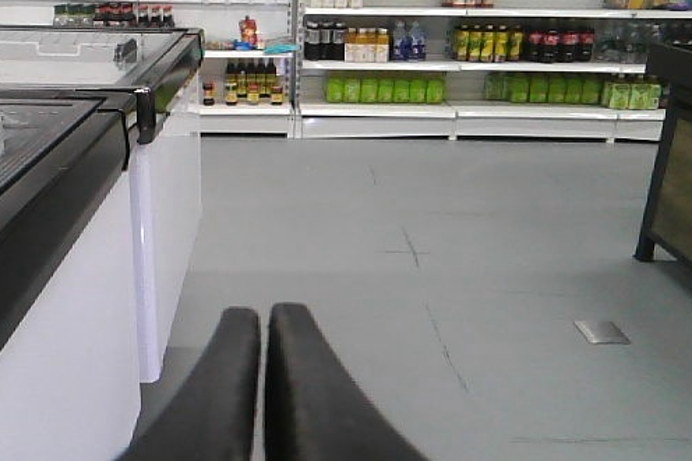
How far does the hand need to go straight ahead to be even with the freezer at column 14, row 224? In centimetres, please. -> 37.4
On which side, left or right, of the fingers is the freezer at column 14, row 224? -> left
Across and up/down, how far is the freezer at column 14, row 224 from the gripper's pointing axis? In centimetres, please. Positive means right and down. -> (-18.5, 15.1)
